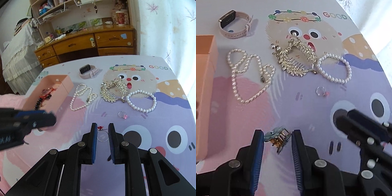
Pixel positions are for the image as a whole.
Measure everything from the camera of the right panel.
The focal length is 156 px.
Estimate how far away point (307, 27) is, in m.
0.32
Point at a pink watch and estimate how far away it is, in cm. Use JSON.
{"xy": [235, 24], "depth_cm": 28.5}
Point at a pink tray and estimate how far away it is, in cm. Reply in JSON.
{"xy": [212, 64], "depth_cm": 21.2}
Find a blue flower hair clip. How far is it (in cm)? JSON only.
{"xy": [278, 136], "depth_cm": 13.0}
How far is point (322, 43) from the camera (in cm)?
31.2
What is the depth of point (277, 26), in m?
0.30
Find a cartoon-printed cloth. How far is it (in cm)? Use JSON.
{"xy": [358, 90], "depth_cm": 28.4}
